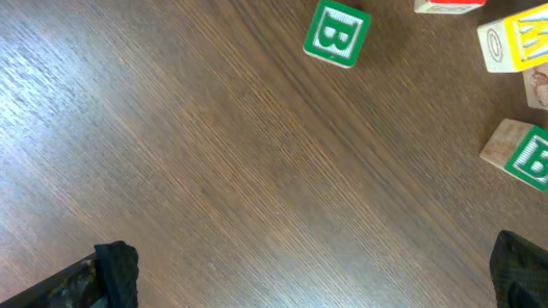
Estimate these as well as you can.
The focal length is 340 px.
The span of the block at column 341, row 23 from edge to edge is 3.1 cm.
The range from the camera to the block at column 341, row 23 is 18.5 cm.
